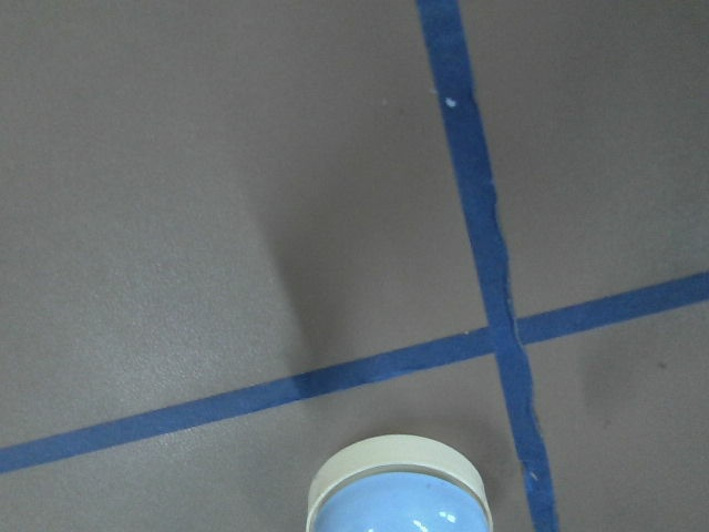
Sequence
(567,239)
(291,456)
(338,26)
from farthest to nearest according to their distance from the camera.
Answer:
1. (291,456)
2. (567,239)
3. (338,26)

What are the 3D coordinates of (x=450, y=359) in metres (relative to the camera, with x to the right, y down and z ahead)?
(0.031, 0.030, 0.170)

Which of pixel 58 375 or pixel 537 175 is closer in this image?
pixel 537 175

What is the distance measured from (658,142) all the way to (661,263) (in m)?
0.037

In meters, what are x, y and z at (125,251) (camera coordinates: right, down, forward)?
(-0.068, -0.005, 0.153)

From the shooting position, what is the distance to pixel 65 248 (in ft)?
0.500

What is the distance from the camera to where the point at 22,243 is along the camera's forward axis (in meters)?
0.151

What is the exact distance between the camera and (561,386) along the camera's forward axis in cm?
17.4

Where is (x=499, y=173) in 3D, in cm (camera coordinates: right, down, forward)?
(4.0, -2.7, 14.5)

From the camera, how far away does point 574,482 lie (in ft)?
0.620

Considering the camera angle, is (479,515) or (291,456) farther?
(291,456)

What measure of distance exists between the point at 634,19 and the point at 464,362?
0.355ft

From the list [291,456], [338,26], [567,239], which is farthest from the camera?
[291,456]

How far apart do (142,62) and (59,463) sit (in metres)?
0.143

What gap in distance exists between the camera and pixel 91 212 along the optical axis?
0.148m

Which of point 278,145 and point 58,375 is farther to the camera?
point 58,375

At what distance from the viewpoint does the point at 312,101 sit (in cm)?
13.7

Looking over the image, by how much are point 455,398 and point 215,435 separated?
8.4 centimetres

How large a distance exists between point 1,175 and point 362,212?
0.102 meters

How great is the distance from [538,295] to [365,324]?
55 millimetres

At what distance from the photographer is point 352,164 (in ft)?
0.471

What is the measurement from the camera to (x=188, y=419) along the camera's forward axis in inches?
6.98

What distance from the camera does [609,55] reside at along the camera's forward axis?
5.26 inches
